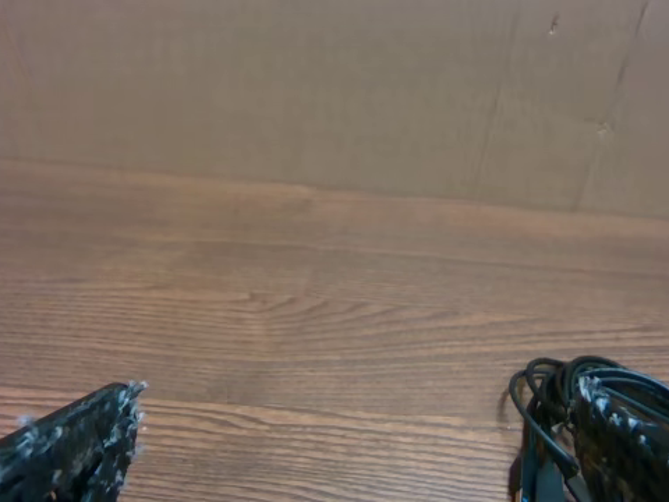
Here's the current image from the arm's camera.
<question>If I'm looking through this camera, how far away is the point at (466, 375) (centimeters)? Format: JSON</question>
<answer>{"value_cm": 33.0}</answer>
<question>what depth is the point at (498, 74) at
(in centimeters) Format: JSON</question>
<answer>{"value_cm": 53.4}</answer>
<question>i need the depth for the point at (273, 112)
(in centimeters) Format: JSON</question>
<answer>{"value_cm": 57.3}</answer>
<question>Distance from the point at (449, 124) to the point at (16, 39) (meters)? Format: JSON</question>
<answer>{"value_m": 0.526}</answer>
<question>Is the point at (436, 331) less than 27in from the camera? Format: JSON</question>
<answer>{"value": true}</answer>
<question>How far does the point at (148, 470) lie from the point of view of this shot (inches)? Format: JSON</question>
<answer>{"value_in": 10.2}</answer>
